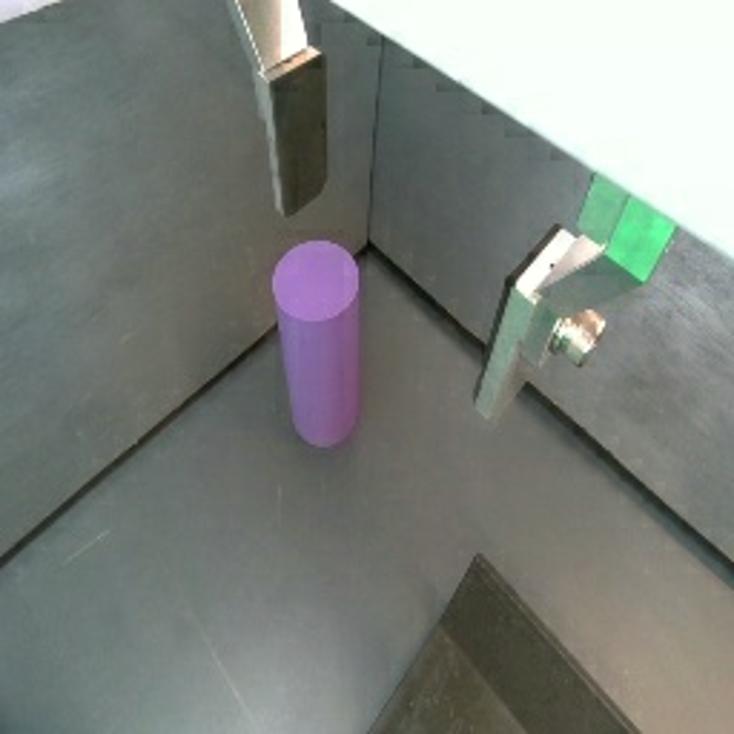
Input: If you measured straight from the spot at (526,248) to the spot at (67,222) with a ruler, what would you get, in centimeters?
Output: 32.0 cm
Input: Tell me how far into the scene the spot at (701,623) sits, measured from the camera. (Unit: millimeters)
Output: 267 mm
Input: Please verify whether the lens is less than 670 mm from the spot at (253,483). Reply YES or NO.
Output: YES
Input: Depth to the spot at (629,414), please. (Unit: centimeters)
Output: 30.1 cm
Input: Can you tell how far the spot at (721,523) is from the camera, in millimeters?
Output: 276 mm
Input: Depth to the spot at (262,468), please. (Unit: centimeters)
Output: 31.4 cm
